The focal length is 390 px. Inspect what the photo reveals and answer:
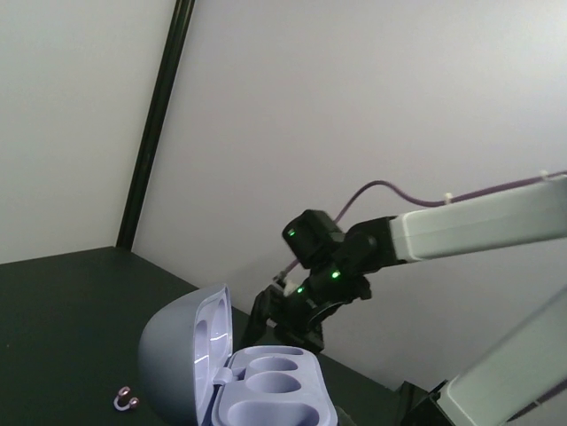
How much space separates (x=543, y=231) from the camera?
1.164 ft

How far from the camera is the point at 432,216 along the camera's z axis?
0.42 m

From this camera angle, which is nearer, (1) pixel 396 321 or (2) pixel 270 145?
(1) pixel 396 321

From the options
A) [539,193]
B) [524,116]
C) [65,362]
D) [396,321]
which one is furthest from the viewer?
[396,321]

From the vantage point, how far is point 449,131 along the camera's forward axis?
2.210 feet

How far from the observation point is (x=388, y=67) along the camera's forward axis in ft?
2.31

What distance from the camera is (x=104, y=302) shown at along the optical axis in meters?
0.67

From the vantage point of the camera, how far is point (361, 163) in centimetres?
73.3

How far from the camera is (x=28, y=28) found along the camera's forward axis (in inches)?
23.66

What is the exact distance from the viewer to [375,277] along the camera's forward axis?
0.74 metres

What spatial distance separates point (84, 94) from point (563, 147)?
843 mm

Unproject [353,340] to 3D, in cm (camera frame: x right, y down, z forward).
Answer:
(13.6, 25.0, 75.9)

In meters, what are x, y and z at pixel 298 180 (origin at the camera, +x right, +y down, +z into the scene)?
(0.029, -0.065, 0.783)

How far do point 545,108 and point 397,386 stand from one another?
1.793 feet

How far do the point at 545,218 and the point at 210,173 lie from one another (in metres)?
0.65

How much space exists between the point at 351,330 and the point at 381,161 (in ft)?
1.09

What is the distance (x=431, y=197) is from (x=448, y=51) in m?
0.25

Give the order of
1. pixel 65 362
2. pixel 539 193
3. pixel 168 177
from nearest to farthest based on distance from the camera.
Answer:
1. pixel 539 193
2. pixel 65 362
3. pixel 168 177

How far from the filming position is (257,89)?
807 mm

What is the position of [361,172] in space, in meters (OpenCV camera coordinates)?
(0.147, -0.076, 0.734)

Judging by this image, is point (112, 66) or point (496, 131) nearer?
point (496, 131)

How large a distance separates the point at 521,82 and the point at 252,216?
0.54 m
